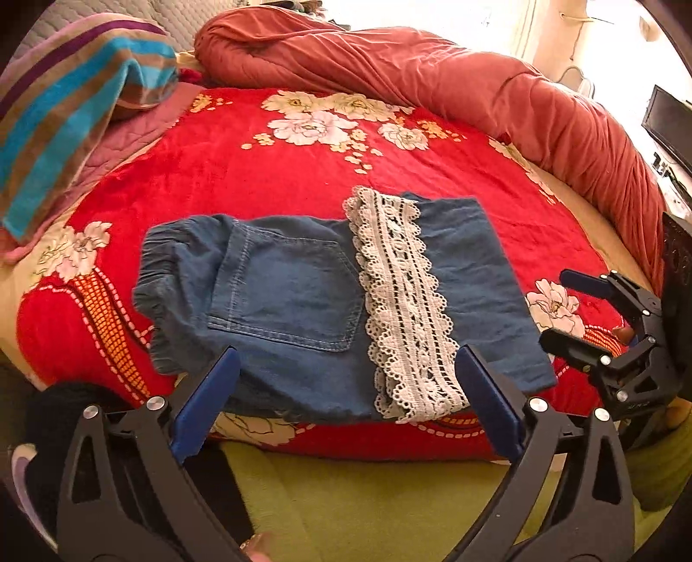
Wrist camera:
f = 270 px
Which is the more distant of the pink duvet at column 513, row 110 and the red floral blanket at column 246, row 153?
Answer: the pink duvet
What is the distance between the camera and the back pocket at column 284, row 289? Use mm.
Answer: 193mm
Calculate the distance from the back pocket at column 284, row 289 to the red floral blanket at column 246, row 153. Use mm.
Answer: 263mm
